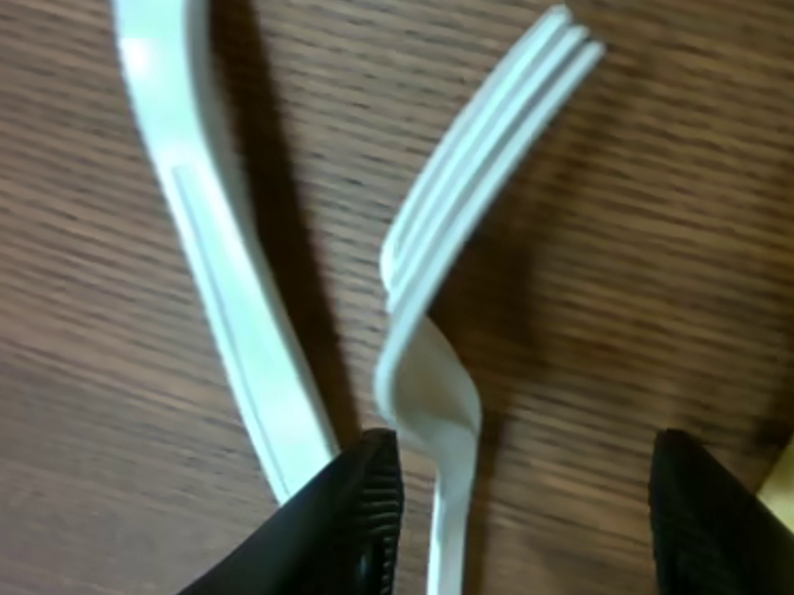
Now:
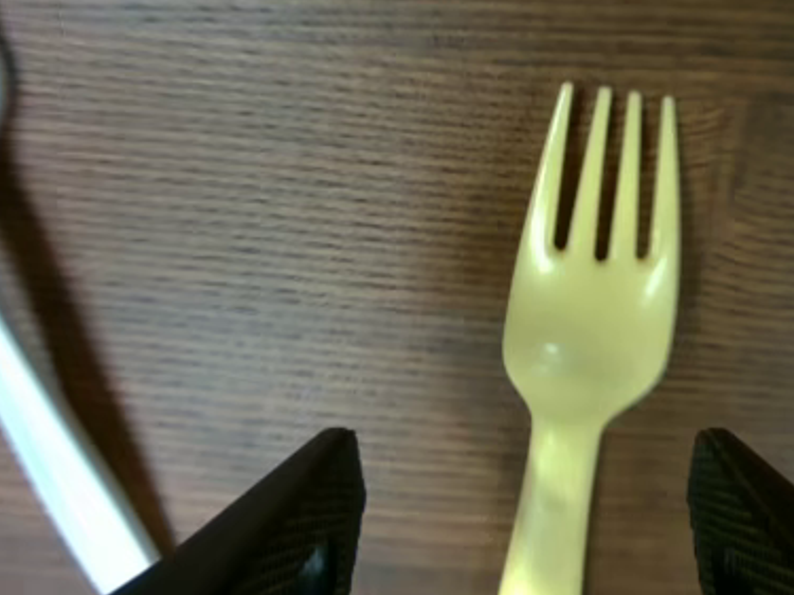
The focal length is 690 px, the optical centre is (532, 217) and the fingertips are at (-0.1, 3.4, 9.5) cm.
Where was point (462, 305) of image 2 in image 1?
[753, 258]
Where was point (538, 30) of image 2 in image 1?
out of view
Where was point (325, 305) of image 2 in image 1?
[574, 228]
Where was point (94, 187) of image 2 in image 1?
[322, 29]
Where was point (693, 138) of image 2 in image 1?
out of view
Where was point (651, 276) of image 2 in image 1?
out of view
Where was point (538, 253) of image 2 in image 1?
out of view
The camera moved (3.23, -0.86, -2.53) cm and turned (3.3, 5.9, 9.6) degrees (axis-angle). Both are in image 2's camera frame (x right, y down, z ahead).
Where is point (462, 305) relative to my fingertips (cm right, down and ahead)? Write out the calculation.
Same point in image 1: (753, 258)
Lens distortion: small
Without the rotation = (753, 258) rotated by (-3.3, -5.9, -9.6) degrees = (685, 265)
Disparity in x = 685 - 462 = 223 px
Pixels from centre = 685 - 532 = 153 px
Depth = (focal length × move right - pixels from centre × move ahead) / disparity = (690 × 3.23 - 153 × (-2.53)) / 223 = (2228.7 - (-387.09)) / 223 = 2615.79 / 223 = 11.7 cm
Right of the camera = (x - centre x) × depth / focal length = (462 - 532) × 11.7 / 690 = -1.2 cm
Down from the camera = (y - centre y) × depth / focal length = (305 - 217) × 11.7 / 690 = 1.5 cm
Offset = (right, down, depth) - fingertips = (-1.2, 1.5, 11.7) - (-0.1, 3.4, 9.5) = (-1.1, -1.9, 2.2) cm
Between the fingers? no
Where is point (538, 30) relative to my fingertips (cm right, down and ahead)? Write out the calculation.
Same point in image 1: out of view, so can't triangulate
Estimated depth ≈ 10.2 cm
Right of the camera = (x - centre x) × depth / focal length = (538 - 532) × 10.2 / 690 = 0.1 cm
Down from the camera = (y - centre y) × depth / focal length = (30 - 217) × 10.2 / 690 = -2.8 cm
Offset = (right, down, depth) - fingertips = (0.1, -2.8, 10.2) - (-0.1, 3.4, 9.5) = (0.2, -6.2, 0.7) cm
Between the fingers? no
